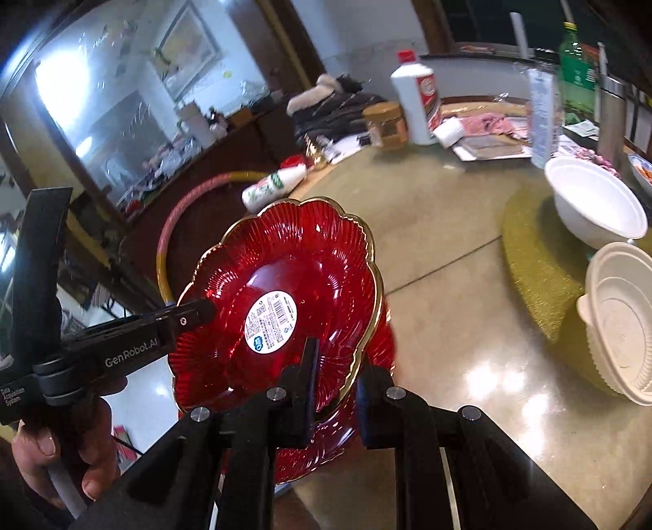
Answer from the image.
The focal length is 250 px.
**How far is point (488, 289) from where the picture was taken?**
Roughly 22.6 centimetres from the viewpoint.

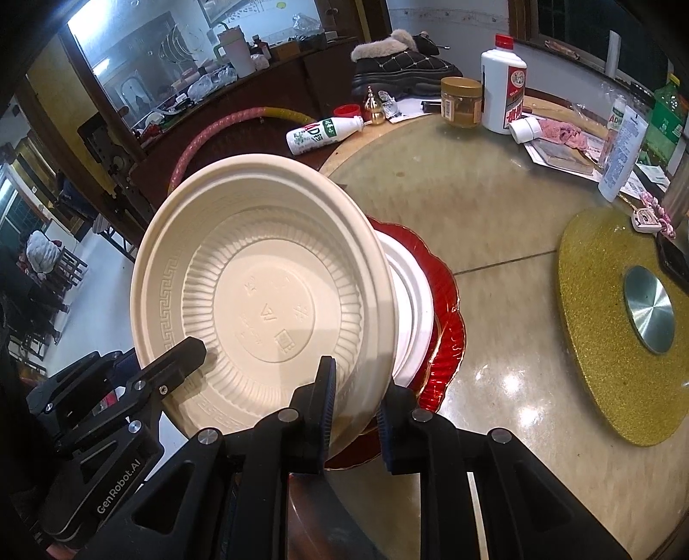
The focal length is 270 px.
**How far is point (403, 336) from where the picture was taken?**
Roughly 15.6 centimetres from the viewpoint.

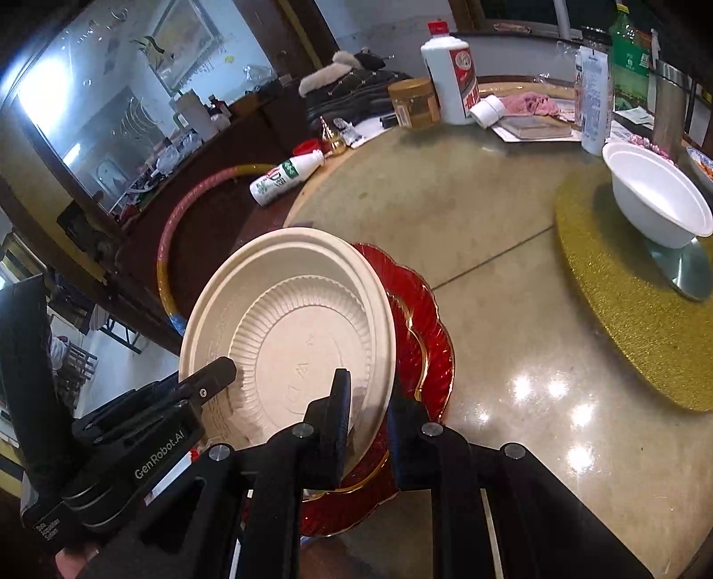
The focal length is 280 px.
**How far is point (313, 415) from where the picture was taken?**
Roughly 9.2 centimetres from the viewpoint.

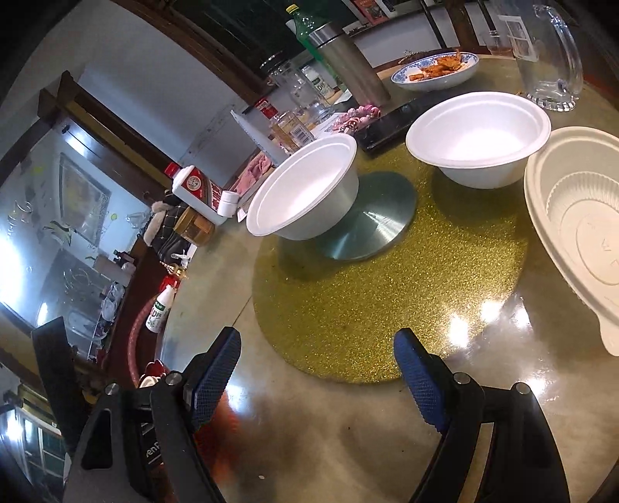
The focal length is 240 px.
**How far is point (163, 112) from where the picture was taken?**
Roughly 129.7 centimetres from the viewpoint.

